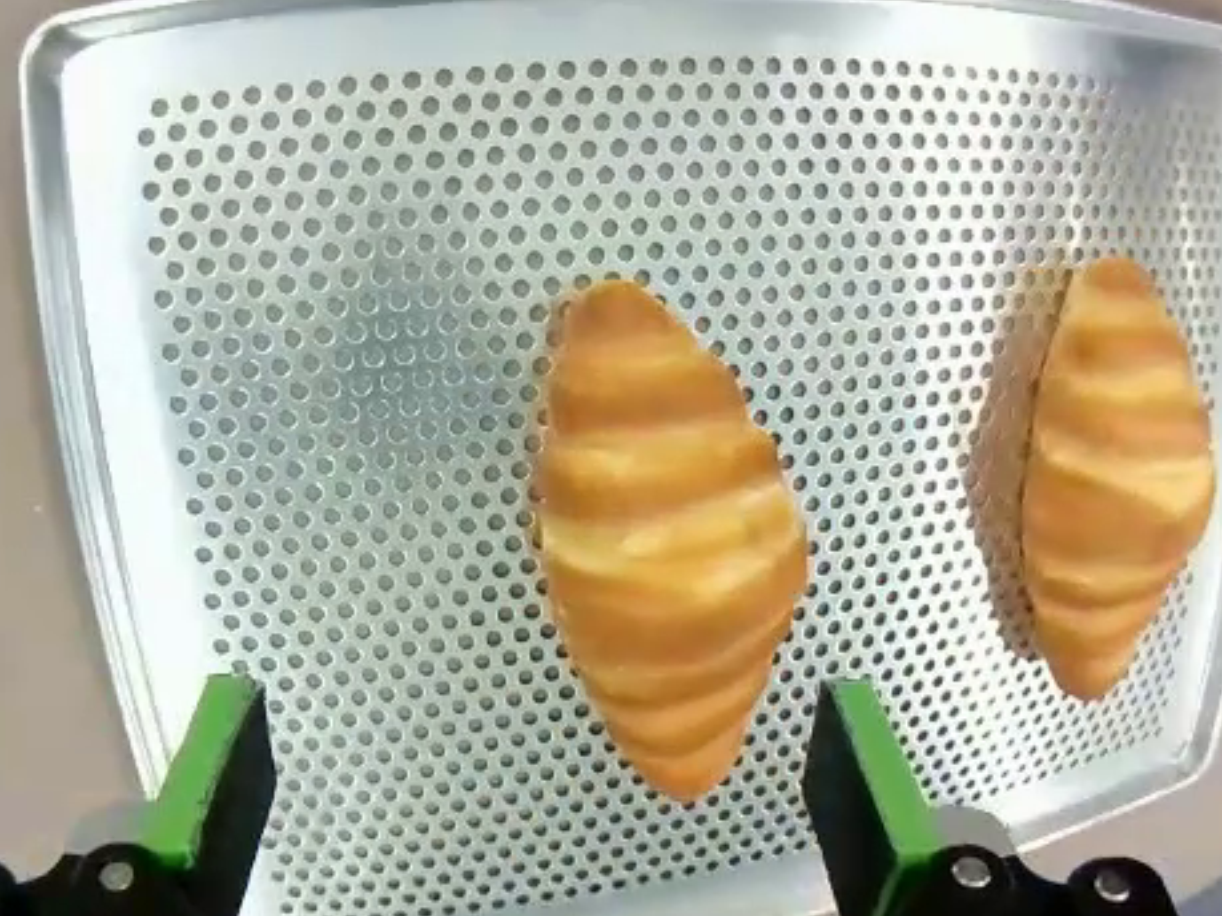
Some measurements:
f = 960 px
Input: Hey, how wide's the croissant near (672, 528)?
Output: About 63 millimetres
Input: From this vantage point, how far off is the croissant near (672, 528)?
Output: About 222 millimetres
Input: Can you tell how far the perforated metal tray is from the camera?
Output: About 236 millimetres
